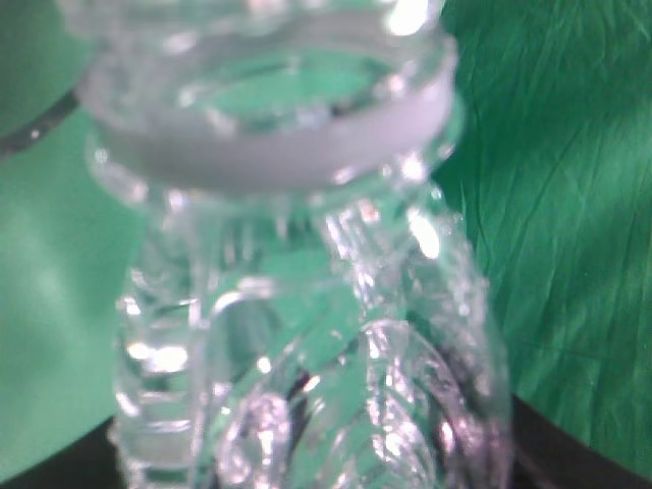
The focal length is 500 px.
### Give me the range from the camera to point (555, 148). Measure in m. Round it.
around 0.41 metres

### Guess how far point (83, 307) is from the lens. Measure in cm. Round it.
around 18 centimetres

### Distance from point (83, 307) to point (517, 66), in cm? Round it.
around 40 centimetres

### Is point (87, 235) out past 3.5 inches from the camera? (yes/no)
yes

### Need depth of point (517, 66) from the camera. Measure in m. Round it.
around 0.44 metres

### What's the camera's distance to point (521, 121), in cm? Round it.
around 43 centimetres

